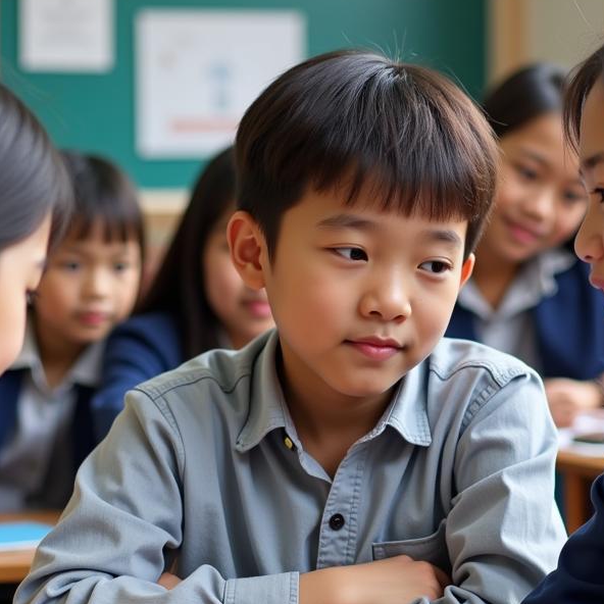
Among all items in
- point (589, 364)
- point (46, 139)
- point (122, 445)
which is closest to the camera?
point (46, 139)

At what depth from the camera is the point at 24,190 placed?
1.06 m

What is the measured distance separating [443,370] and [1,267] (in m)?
0.57

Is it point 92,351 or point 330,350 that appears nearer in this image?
point 330,350

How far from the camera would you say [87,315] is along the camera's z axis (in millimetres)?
3048

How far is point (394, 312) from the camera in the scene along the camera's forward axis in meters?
1.38

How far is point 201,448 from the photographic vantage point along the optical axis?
4.60 ft

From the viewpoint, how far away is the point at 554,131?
11.0 ft

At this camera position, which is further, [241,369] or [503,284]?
[503,284]

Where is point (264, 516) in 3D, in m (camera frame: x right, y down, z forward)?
(-0.04, 0.21, 1.41)

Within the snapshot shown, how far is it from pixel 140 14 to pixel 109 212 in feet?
6.05

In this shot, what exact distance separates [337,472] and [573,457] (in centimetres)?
126

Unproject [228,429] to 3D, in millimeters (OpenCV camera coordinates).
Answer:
(-72, 124, 1429)

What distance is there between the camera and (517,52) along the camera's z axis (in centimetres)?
491

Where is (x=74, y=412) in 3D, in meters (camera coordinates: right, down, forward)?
(-0.45, 0.22, 2.95)

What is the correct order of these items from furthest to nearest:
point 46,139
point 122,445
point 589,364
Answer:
point 589,364 → point 122,445 → point 46,139

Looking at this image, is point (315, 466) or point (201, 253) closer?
point (315, 466)

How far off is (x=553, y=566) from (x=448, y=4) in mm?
3891

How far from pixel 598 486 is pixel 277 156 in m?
0.45

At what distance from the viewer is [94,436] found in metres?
2.83

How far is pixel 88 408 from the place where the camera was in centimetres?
294

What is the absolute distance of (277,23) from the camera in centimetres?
487

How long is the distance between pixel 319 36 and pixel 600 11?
976mm
